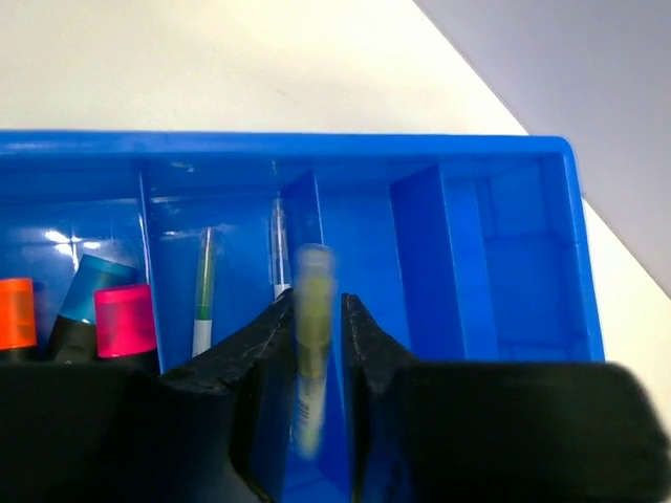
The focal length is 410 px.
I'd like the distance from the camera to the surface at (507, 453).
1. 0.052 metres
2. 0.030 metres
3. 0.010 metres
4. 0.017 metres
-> 2
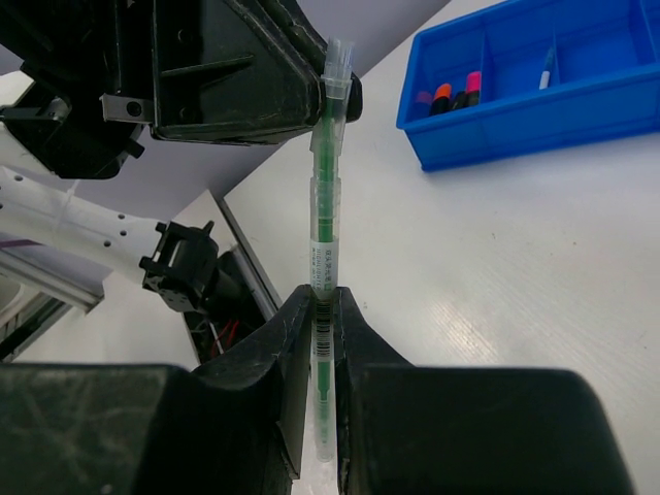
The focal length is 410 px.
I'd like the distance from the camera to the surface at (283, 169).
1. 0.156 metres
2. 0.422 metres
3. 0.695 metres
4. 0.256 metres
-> 3
